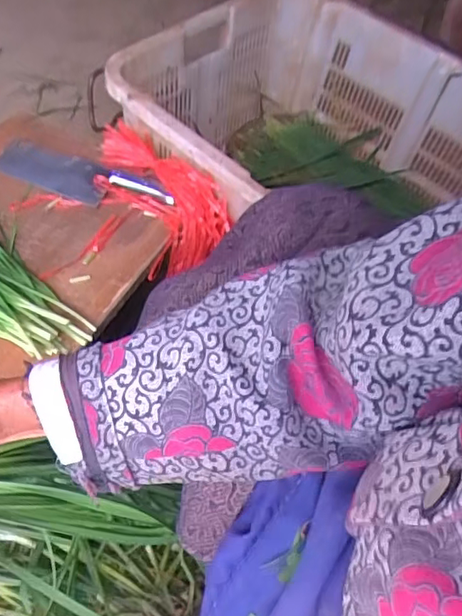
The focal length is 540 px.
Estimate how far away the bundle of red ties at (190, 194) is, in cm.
80.7
